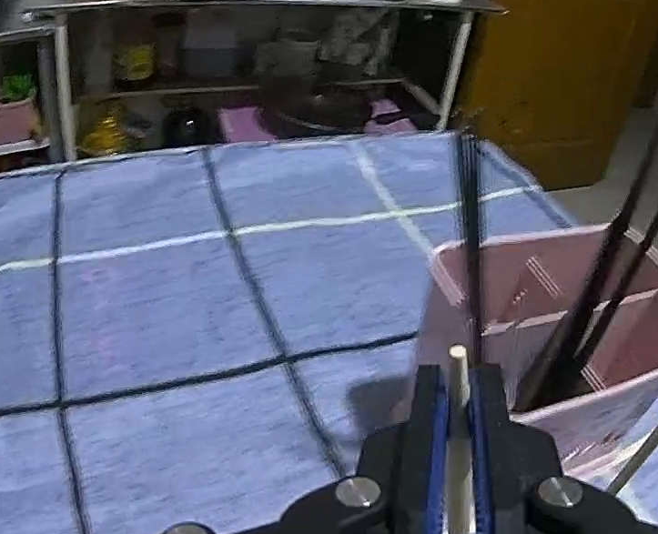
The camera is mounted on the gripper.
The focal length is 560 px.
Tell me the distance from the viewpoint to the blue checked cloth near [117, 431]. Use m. 0.333
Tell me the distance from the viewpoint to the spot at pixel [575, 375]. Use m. 0.280
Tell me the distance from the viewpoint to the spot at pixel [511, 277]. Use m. 0.316
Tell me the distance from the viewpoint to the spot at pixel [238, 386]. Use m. 0.371
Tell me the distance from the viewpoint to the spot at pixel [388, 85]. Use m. 1.647
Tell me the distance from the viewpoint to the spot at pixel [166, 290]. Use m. 0.434
